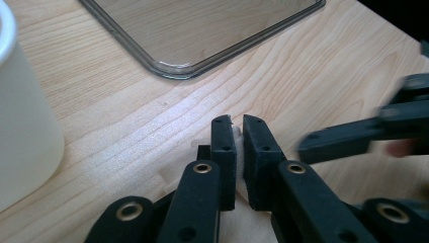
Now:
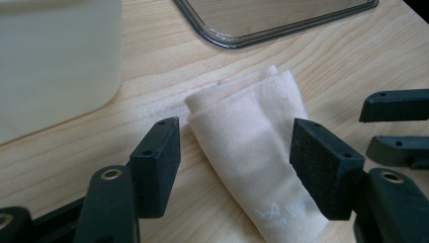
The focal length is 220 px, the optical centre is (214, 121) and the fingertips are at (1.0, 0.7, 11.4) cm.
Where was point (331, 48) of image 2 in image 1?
[290, 55]
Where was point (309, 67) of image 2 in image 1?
[271, 80]
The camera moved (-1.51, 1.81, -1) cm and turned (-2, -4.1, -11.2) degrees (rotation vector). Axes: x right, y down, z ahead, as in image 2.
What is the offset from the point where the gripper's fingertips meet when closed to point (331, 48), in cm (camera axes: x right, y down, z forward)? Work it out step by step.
Match in image 1: (290, 55)
Lens distortion: small
Without the rotation = (290, 55) rotated by (2, 4.1, 11.2) degrees = (322, 63)
Disparity in y = 63 - 48 = 15 px
Pixels from centre = 63 - 121 = -58 px
Depth = (focal length × move down - pixels from centre × move ahead) / disparity = (220 × 1.81 - (-58) × (-1)) / 15 = (398.2 - 58) / 15 = 340.2 / 15 = 22.7 cm
Right of the camera ≈ 12.1 cm
Down from the camera ≈ -7.7 cm
Offset = (right, down, depth) - fingertips = (12.1, -7.7, 22.7) - (1.0, 0.7, 11.4) = (11.1, -8.4, 11.3) cm
Would closing now pinch that exact spot? no
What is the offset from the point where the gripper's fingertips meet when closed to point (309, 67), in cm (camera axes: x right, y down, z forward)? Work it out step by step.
Match in image 1: (271, 80)
Lens distortion: small
Without the rotation = (271, 80) rotated by (2, 4.1, 11.2) degrees = (296, 85)
Disparity in y = 85 - 67 = 18 px
Pixels from centre = 85 - 121 = -36 px
Depth = (focal length × move down - pixels from centre × move ahead) / disparity = (220 × 1.81 - (-36) × (-1)) / 18 = (398.2 - 36) / 18 = 362.2 / 18 = 20.1 cm
Right of the camera = (x - centre x) × depth / focal length = (309 - 214) × 20.1 / 220 = 8.7 cm
Down from the camera = (y - centre y) × depth / focal length = (67 - 121) × 20.1 / 220 = -4.9 cm
Offset = (right, down, depth) - fingertips = (8.7, -4.9, 20.1) - (1.0, 0.7, 11.4) = (7.7, -5.6, 8.7) cm
Would closing now pinch that exact spot? no
